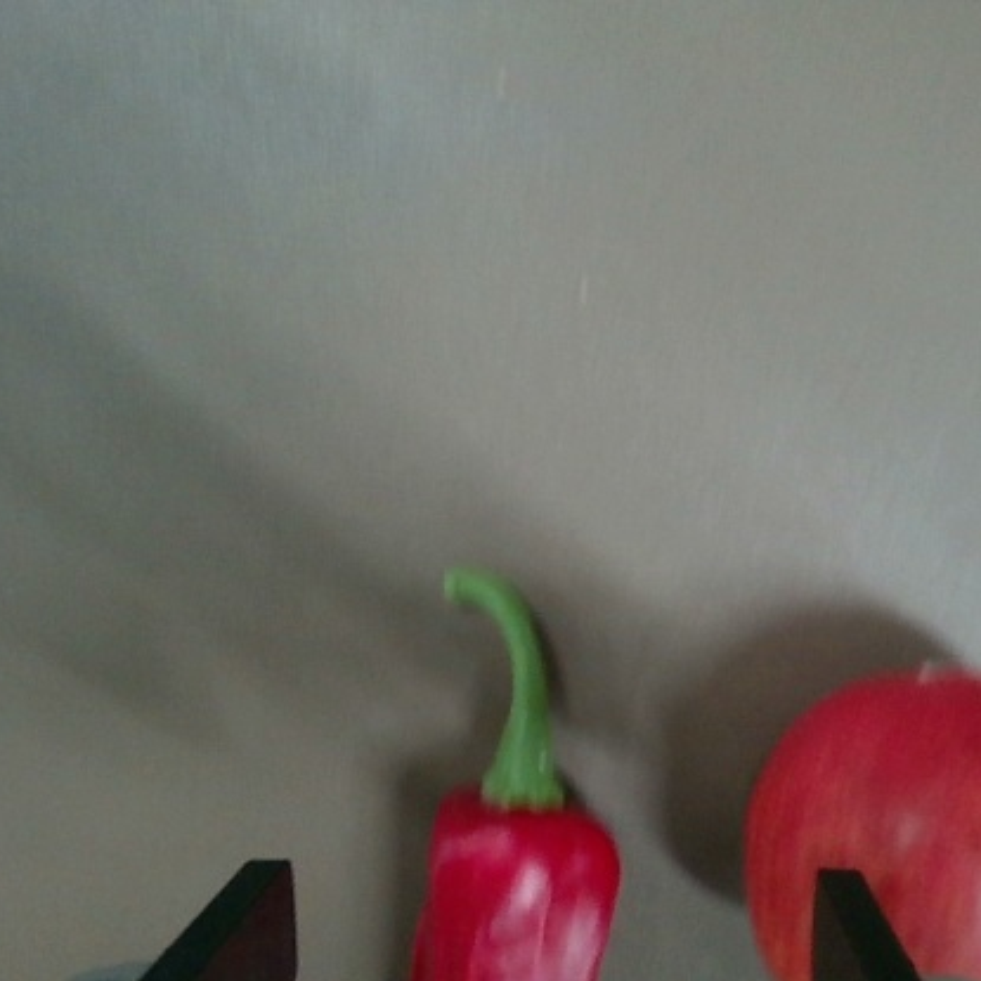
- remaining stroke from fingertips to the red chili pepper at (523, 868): 2.0 cm.
